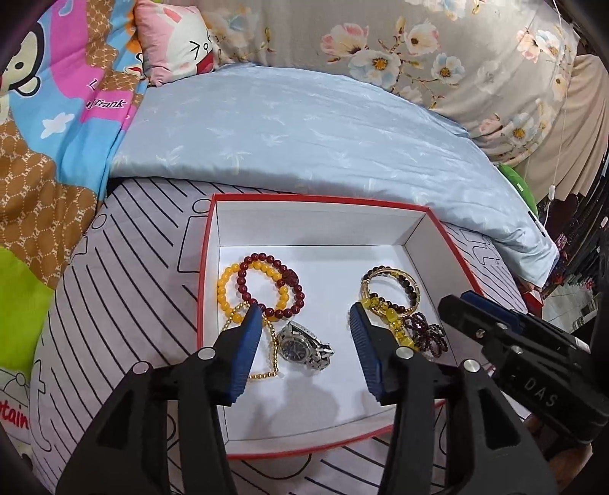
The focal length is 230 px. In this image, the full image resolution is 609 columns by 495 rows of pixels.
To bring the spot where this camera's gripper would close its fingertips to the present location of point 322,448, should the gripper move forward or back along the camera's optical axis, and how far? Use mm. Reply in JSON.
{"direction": "back", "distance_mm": 49}

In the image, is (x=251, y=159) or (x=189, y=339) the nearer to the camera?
(x=189, y=339)

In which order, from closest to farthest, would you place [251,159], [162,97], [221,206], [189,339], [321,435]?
1. [321,435]
2. [189,339]
3. [221,206]
4. [251,159]
5. [162,97]

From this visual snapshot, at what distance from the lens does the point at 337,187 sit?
0.285 meters

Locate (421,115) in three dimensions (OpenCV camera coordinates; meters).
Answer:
(0.506, -0.568, 0.801)

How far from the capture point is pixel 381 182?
30.2cm

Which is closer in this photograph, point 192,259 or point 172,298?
point 172,298

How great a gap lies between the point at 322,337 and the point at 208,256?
0.111 meters

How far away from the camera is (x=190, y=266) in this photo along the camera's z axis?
0.653ft

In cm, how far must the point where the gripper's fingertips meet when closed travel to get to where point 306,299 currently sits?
7.5

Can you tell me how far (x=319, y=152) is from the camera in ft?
1.056

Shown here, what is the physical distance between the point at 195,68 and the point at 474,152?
113.9 cm

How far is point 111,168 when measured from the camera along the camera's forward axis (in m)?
0.226

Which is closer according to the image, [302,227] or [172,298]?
[172,298]

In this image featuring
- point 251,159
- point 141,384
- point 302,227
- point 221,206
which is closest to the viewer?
point 141,384

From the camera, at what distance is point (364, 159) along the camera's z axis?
13.63 inches

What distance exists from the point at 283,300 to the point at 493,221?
1.427ft

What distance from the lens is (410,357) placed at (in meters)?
0.071

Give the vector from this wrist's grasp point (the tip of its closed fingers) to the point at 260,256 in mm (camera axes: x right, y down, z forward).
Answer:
(-40, -26, 82)

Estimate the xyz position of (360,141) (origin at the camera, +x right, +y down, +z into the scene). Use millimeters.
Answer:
(104, -198, 396)

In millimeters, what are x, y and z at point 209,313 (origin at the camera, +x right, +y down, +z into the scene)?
(-62, 43, 139)

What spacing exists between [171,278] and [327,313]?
145 mm

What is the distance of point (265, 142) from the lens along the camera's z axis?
30.9cm

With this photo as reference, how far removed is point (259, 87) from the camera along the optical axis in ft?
1.749

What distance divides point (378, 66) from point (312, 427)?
112.3cm

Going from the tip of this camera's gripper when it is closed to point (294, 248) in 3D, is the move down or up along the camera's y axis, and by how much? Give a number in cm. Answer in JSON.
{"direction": "up", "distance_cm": 3.3}

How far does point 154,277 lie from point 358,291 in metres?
0.194
